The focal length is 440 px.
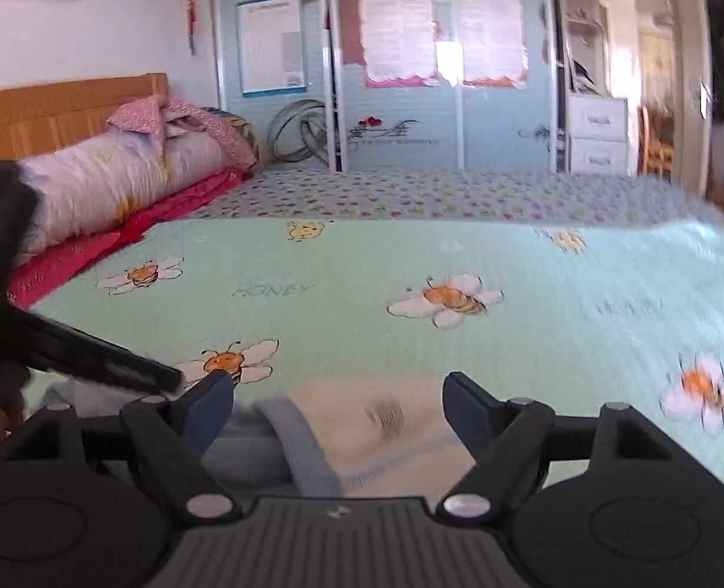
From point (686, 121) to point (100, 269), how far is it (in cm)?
319.0

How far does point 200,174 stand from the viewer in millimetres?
1301

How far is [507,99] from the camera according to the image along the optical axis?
213.7cm

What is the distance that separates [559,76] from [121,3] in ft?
7.359

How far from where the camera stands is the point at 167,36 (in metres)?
1.758

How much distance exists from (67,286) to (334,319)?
0.555 m

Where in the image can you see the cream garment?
(386,432)

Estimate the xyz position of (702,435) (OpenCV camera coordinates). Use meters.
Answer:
(0.332, 0.141, 0.314)

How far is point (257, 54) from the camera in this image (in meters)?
2.238

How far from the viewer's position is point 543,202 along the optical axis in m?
1.105

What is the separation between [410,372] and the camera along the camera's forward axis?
469mm

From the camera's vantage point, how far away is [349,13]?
205.9cm

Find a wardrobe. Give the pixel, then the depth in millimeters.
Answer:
(398, 39), 2085 millimeters

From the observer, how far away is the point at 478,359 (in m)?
0.482

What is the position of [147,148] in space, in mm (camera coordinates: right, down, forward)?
(-580, -391, 1044)

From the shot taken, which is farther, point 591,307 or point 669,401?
point 591,307

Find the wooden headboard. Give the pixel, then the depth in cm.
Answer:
(16,121), 94.3 cm

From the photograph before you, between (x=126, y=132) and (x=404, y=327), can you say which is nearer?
(x=404, y=327)

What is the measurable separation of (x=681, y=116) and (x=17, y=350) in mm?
3377

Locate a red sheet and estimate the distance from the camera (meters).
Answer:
(104, 244), 0.865 meters

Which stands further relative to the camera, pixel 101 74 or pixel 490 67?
pixel 490 67
